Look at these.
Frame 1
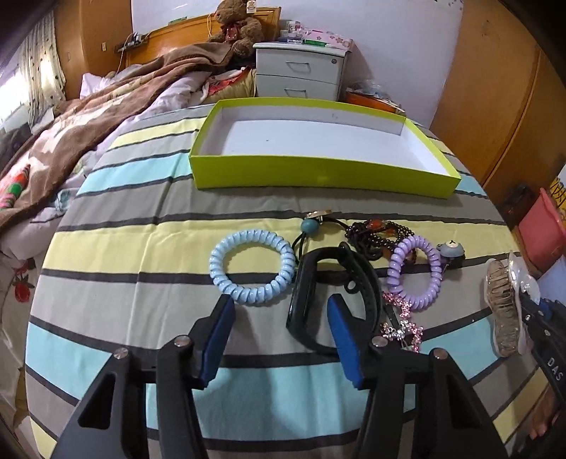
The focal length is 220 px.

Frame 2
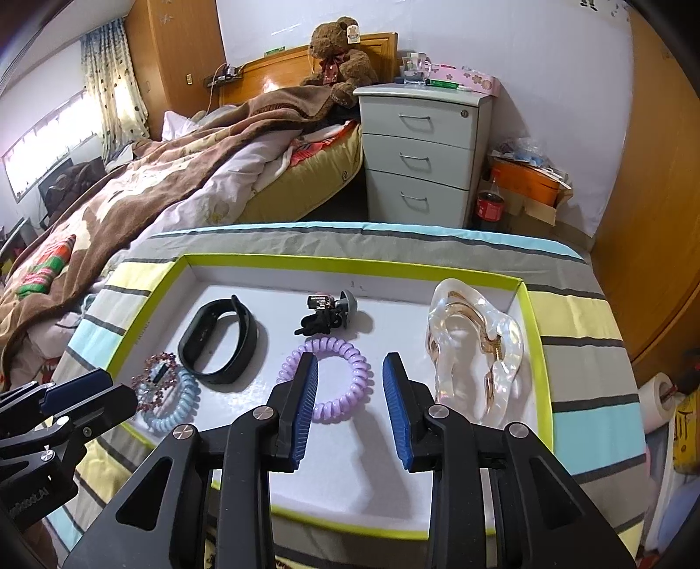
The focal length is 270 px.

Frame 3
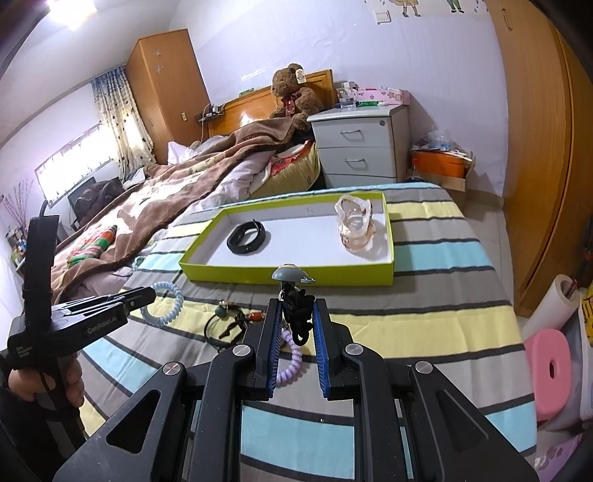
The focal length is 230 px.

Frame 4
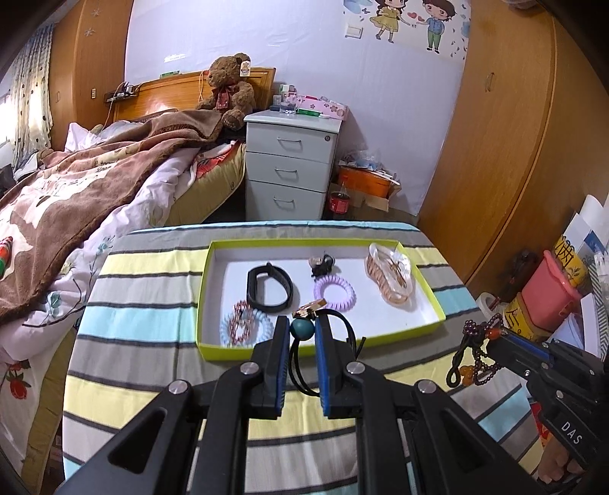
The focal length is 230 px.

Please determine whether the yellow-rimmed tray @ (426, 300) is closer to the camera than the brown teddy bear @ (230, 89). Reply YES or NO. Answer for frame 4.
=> YES
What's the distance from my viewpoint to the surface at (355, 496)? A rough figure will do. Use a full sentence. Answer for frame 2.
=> From where the picture was taken, the surface at (355, 496) is about 111 mm away.
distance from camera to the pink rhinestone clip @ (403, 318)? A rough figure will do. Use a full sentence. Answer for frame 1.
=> The photo places the pink rhinestone clip @ (403, 318) at a depth of 111 mm.
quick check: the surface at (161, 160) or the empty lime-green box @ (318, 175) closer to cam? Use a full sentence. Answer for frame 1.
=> Of the surface at (161, 160) and the empty lime-green box @ (318, 175), the shallower in depth is the empty lime-green box @ (318, 175).
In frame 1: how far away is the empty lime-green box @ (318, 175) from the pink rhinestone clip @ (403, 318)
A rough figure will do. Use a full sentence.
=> A straight line from the pink rhinestone clip @ (403, 318) to the empty lime-green box @ (318, 175) would be 128 mm long.
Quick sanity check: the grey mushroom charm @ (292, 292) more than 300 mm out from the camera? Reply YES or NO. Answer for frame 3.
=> NO
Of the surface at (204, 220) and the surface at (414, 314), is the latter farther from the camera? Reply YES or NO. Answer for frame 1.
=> NO
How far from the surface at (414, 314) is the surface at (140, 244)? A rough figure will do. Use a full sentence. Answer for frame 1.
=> The direct distance between the surface at (140, 244) and the surface at (414, 314) works out to 209 mm.
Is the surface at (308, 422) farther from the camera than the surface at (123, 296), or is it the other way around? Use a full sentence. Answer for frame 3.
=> Of the surface at (308, 422) and the surface at (123, 296), the one farther from the camera is the surface at (123, 296).
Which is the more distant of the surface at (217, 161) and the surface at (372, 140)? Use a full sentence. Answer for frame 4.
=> Comparing how far the surface at (217, 161) and the surface at (372, 140) are from the camera, the farther is the surface at (372, 140).
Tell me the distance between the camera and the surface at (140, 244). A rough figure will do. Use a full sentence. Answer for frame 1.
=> The z-distance from the camera to the surface at (140, 244) is 145 mm.
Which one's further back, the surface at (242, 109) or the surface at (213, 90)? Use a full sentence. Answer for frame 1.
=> Seen from the camera, of the surface at (242, 109) and the surface at (213, 90) the further one is the surface at (213, 90).
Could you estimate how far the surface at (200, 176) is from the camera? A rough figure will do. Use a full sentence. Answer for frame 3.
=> From the lens, the surface at (200, 176) is about 1059 mm away.
